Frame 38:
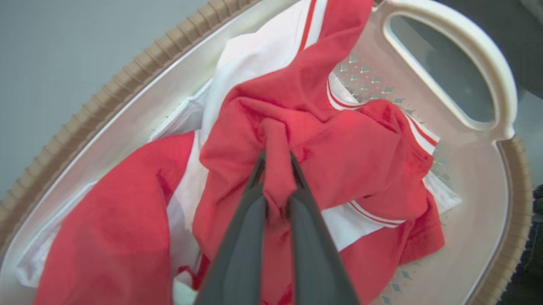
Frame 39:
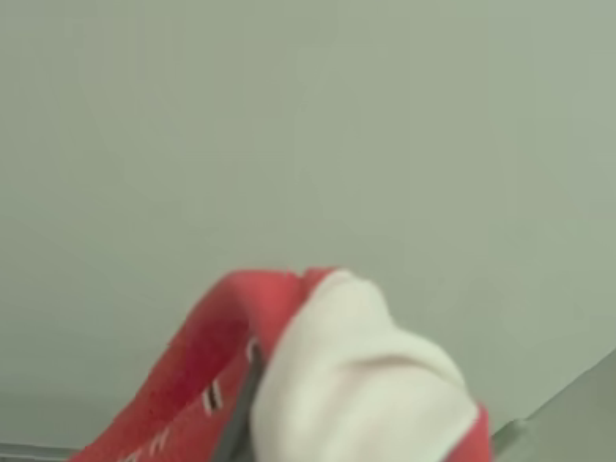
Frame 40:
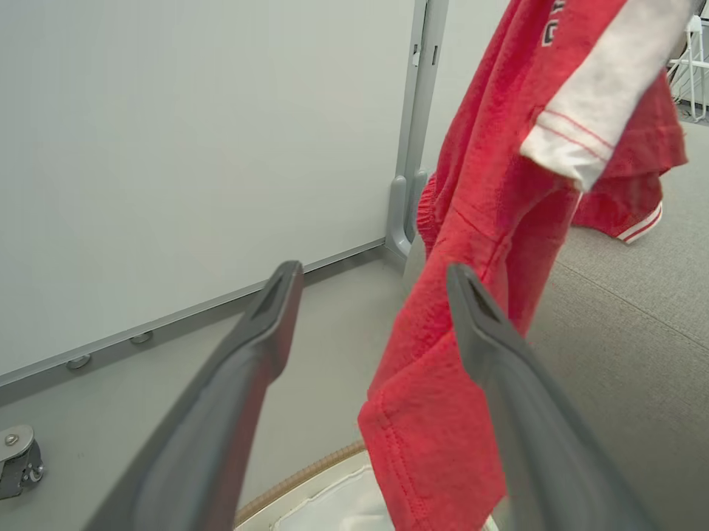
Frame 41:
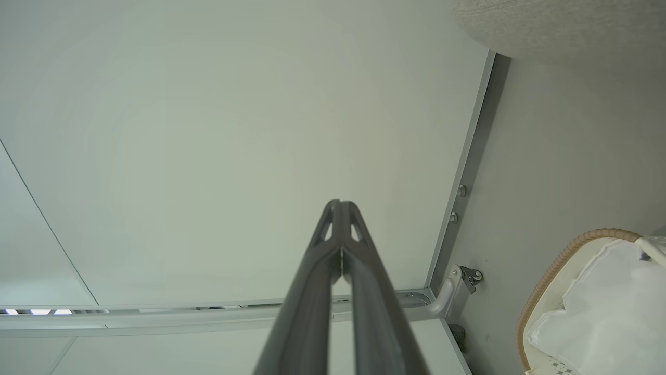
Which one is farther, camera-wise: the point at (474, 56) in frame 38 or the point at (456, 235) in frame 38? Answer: The point at (456, 235) in frame 38
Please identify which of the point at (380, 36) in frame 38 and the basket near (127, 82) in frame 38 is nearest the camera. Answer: The basket near (127, 82) in frame 38
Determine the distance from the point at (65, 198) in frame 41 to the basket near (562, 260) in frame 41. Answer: 106.9cm
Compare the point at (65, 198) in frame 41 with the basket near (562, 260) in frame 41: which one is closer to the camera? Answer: The basket near (562, 260) in frame 41
